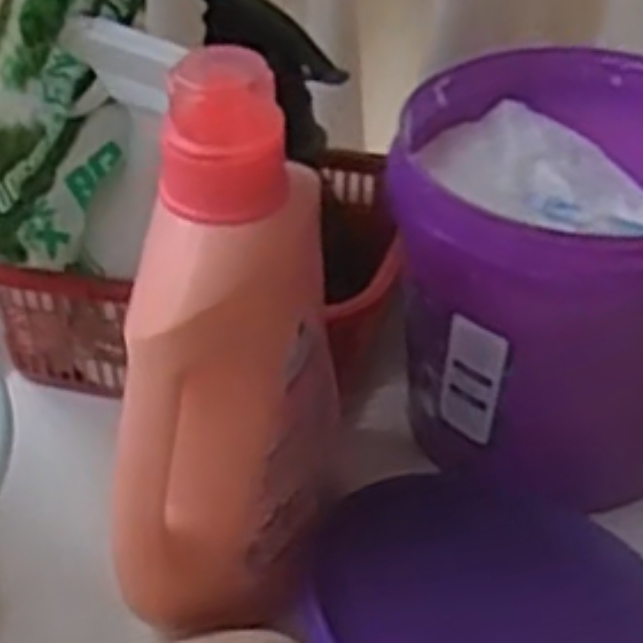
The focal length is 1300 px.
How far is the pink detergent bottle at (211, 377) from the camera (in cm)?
49.2
